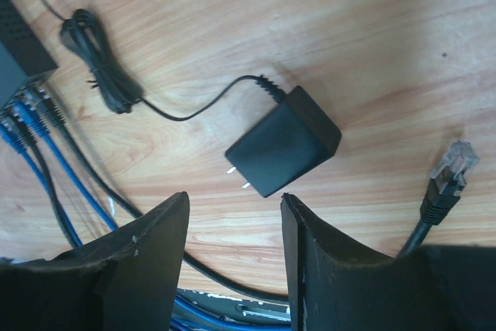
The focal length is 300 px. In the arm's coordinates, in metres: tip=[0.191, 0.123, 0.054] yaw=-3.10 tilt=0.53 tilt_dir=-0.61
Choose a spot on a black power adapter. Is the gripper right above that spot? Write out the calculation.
Black power adapter: at (284, 141)
Where the gripper would land: (246, 179)
Gap right in the picture ≈ 0.020 m
Gap up in the picture ≈ 0.028 m
Picture right, in the arm's axes = (cos(yaw), sin(yaw)) = (cos(-3.10), sin(-3.10)) = (-0.999, -0.042)
Picture up, in the arm's axes = (-sin(yaw), cos(yaw)) = (0.042, -0.999)
Move = gap right * picture right + gap up * picture up = 0.020 * (-0.999, -0.042) + 0.028 * (0.042, -0.999) = (-0.019, -0.029) m
New position = tip + move = (0.191, 0.123) + (-0.019, -0.029) = (0.172, 0.094) m
Distance to move = sqrt((-0.019)^2 + (-0.029)^2) = 0.035 m
Lined up (within 0.02 m)? 0.035 >= 0.02, so no
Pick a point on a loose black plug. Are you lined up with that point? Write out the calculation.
Loose black plug: at (451, 172)
Where the gripper would land: (246, 179)
Gap right in the picture ≈ 0.090 m
Gap up in the picture ≈ 0.025 m
Picture right, in the arm's axes = (cos(yaw), sin(yaw)) = (cos(-3.10), sin(-3.10)) = (-0.999, -0.042)
Picture up, in the arm's axes = (-sin(yaw), cos(yaw)) = (0.042, -0.999)
Move = gap right * picture right + gap up * picture up = 0.090 * (-0.999, -0.042) + 0.025 * (0.042, -0.999) = (-0.089, -0.029) m
New position = tip + move = (0.191, 0.123) + (-0.089, -0.029) = (0.102, 0.094) m
Distance to move = sqrt((-0.089)^2 + (-0.029)^2) = 0.094 m
Lined up (within 0.02 m)? 0.094 >= 0.02, so no
